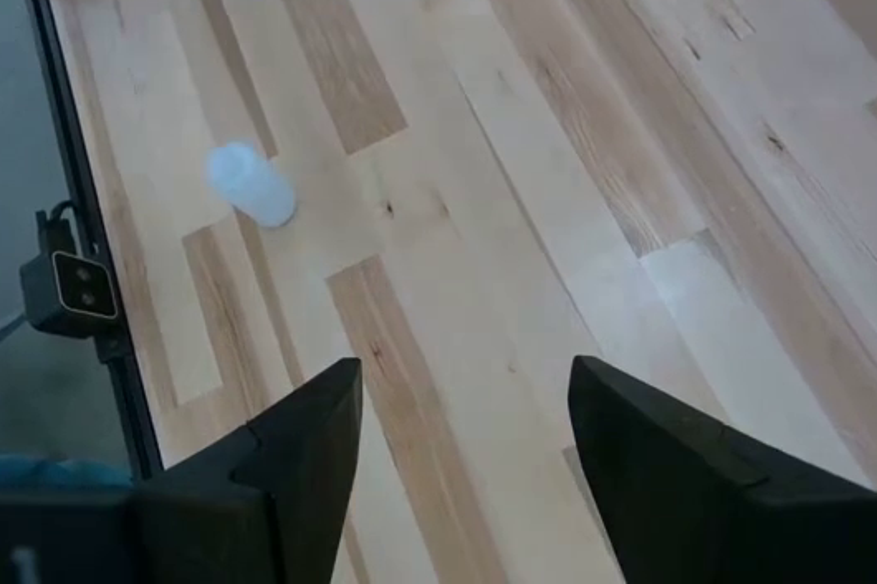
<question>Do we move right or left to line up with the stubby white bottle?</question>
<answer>Left, that's it.</answer>
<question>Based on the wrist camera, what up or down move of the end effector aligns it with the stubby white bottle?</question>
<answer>0.6 cm up in the tool frame.</answer>
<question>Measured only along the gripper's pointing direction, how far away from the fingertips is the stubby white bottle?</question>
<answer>21.7 cm more.</answer>
